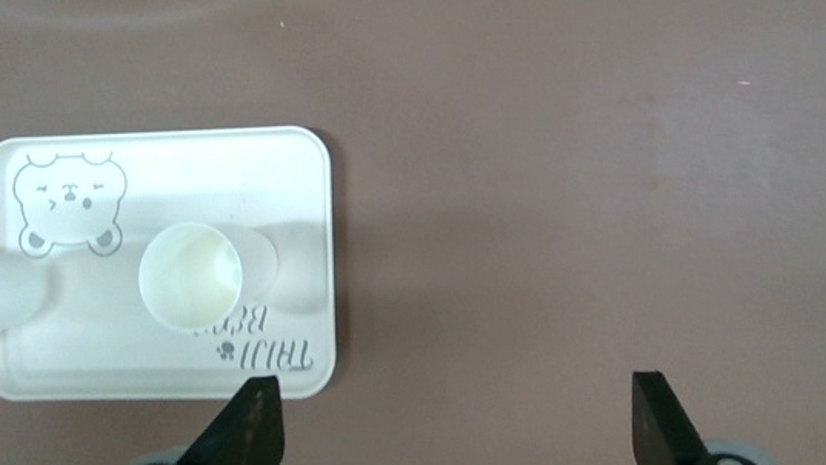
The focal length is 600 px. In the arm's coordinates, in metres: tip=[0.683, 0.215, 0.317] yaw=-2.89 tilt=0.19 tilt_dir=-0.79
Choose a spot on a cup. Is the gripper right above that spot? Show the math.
Cup: at (200, 268)
Spot straight below the gripper: (518, 261)
Offset right in the image ≈ -0.256 m
Offset up in the image ≈ -0.003 m
Image right, in the arm's axes = (cos(yaw), sin(yaw)) = (cos(-2.89), sin(-2.89)) = (-0.969, -0.249)
Image up, in the arm's axes = (-sin(yaw), cos(yaw)) = (0.249, -0.969)
Move = offset right * image right + offset up * image up = -0.256 * (-0.969, -0.249) + (-0.003) * (0.249, -0.969) = (0.247, 0.067) m
Goal = tip + move = (0.683, 0.215) + (0.247, 0.067) = (0.930, 0.282) m
Length of the move = sqrt(0.247^2 + 0.067^2) = 0.256 m
Lined up (within 0.02 m)? 0.256 >= 0.02, so no
